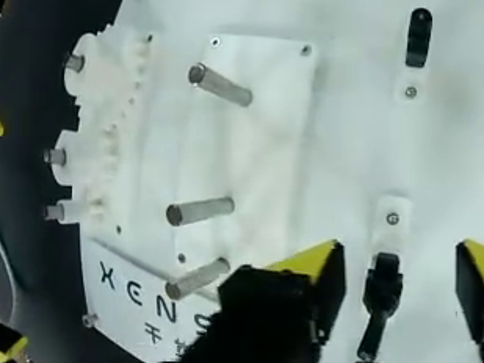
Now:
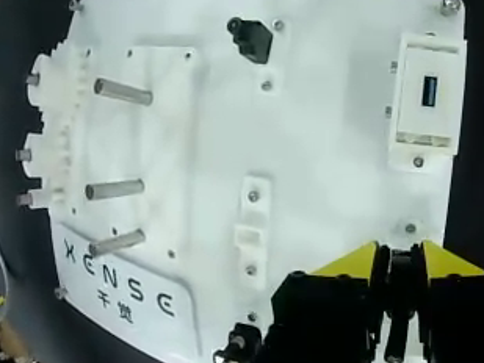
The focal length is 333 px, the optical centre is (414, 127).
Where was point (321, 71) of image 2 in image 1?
[468, 81]
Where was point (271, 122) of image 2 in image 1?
[413, 134]
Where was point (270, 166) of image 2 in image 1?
[411, 183]
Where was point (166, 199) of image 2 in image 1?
[267, 222]
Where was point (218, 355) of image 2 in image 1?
out of view
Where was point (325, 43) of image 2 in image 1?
[469, 52]
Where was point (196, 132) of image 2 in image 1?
[312, 141]
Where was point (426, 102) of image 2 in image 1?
out of view
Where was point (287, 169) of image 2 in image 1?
[431, 186]
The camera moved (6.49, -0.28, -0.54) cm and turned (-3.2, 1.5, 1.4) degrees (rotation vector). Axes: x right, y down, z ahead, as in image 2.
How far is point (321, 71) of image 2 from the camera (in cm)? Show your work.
Same point in image 1: (468, 81)
Lens distortion: small
With the camera's turn undone = (468, 81) rotated by (3.2, -1.5, -1.4) degrees = (458, 61)
Shift in x = 458 - 321 = 137 px
Pixels from centre = 458 - 414 = 44 px
Depth = (focal length × move right - pixels from centre × move ahead) / shift = (333 × 6.49 - 44 × (-0.54)) / 137 = (2161.17 - (-23.76)) / 137 = 2184.93 / 137 = 15.9 cm
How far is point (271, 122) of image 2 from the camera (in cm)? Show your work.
Same point in image 1: (413, 134)
Lens distortion: too large to triangulate
Depth ≈ 15.1 cm
